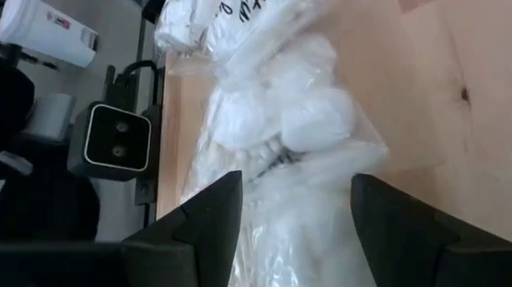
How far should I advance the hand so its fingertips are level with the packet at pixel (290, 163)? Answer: about 1.7cm
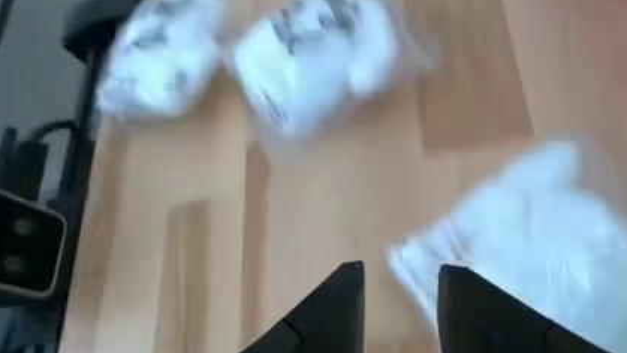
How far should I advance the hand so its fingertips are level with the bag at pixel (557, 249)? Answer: about 4.3cm
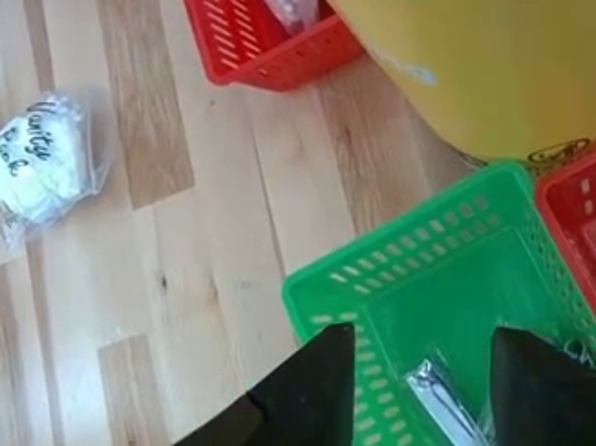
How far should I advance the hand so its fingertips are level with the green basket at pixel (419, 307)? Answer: about 16.5cm
